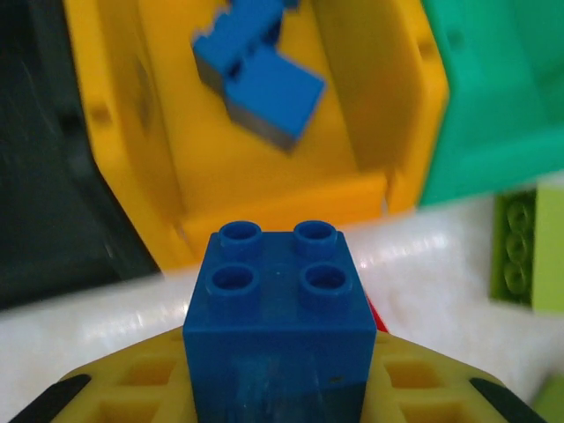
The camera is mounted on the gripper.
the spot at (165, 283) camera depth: 18 centimeters
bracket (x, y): not in frame
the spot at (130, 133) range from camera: 12 centimeters
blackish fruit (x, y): blackish fruit not visible
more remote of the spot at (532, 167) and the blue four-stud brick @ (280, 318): the spot at (532, 167)
